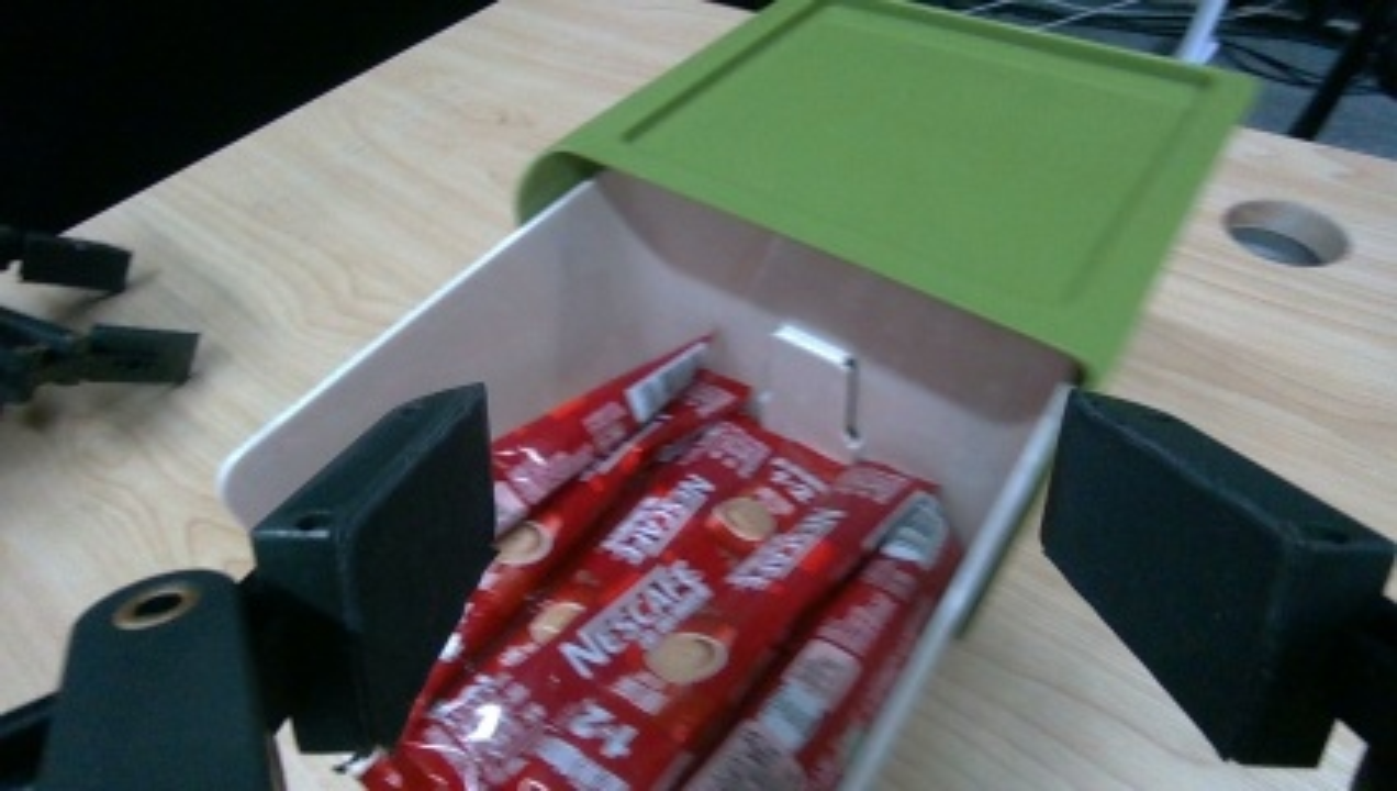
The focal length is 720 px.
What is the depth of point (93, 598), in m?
0.256
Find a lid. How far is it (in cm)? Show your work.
Pixel: (920, 149)
Edges: (656, 80), (1178, 230)
Size in pixels = √((1178 - 656)² + (230 - 80)²) = 543 px
Actual size ≈ 13.7 cm
Depth = focal length × actual size / size in pixels = 720 × 13.7 / 543 = 18.2 cm
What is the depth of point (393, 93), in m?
0.484
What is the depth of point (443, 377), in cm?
18.3
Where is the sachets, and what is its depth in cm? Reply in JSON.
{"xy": [660, 608], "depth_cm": 16.5}
